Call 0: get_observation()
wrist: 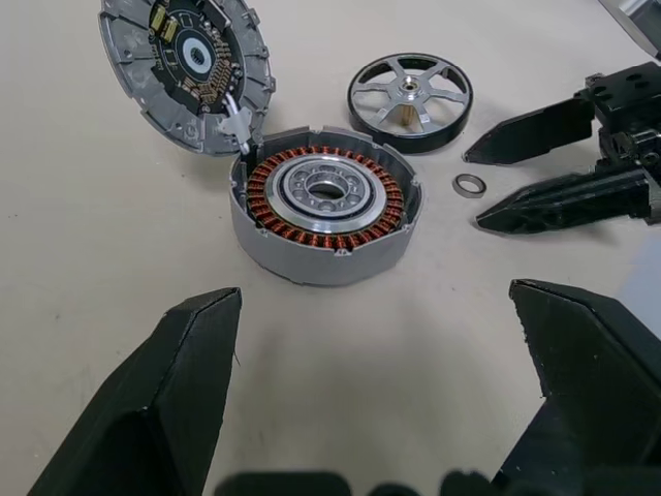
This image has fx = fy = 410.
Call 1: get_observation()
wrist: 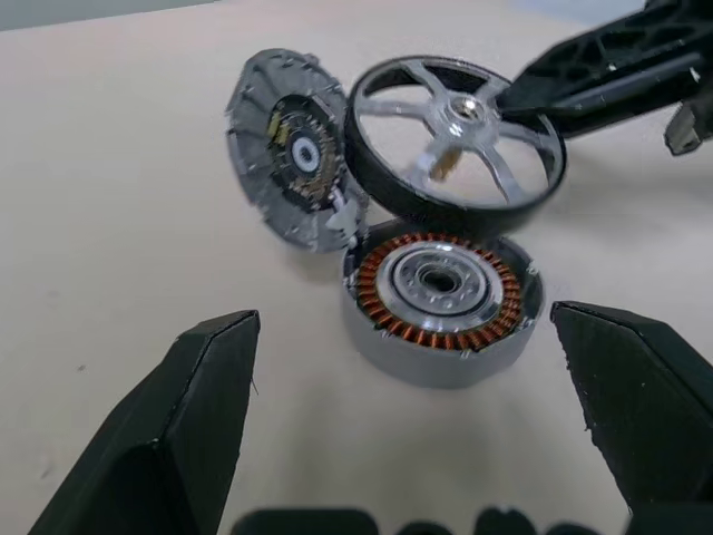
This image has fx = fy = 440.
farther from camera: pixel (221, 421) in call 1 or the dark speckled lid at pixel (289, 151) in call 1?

the dark speckled lid at pixel (289, 151) in call 1

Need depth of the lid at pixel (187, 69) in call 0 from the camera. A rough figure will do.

approx. 165 millimeters

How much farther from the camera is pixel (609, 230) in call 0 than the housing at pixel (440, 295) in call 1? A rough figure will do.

39 millimeters

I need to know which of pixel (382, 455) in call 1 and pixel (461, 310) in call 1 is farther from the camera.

pixel (461, 310) in call 1

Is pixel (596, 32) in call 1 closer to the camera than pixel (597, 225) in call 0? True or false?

true

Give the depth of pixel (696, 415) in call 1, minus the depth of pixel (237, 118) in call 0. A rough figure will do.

-115 millimeters

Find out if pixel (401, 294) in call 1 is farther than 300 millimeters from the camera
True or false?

false

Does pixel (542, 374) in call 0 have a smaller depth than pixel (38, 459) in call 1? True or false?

true

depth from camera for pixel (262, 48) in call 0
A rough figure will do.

approx. 194 millimeters

